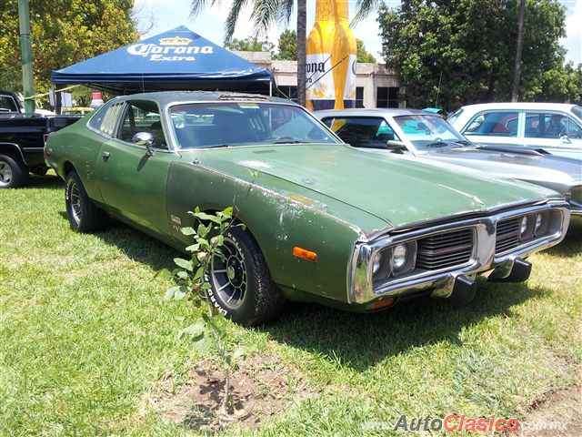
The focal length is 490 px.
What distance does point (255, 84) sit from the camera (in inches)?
381

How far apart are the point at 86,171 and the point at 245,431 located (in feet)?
11.3

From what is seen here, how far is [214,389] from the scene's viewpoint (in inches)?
100

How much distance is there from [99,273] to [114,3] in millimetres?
21859

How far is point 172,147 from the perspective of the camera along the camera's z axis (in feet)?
12.3

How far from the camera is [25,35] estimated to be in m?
9.96

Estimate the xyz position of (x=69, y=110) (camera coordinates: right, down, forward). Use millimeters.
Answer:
(-10691, -5203, 23797)

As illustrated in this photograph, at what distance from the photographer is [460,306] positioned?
346 cm

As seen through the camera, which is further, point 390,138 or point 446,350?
point 390,138

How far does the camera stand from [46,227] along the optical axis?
5.62 m

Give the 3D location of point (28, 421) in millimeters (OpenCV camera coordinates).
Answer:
(-1188, 921, 2232)

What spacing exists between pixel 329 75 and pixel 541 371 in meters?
10.7

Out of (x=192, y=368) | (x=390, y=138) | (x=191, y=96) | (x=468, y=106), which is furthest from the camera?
(x=468, y=106)

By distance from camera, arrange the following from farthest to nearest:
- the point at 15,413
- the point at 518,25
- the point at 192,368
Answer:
the point at 518,25
the point at 192,368
the point at 15,413

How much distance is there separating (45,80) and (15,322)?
21.7 m

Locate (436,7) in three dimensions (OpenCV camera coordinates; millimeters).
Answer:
(7806, -11258, 26359)

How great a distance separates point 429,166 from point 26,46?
9.50 meters

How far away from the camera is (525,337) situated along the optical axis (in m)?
3.04

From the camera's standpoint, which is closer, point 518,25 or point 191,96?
point 191,96

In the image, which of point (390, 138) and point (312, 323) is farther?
point (390, 138)

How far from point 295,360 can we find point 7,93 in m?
10.1

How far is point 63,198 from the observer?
743 cm

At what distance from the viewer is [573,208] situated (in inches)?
190
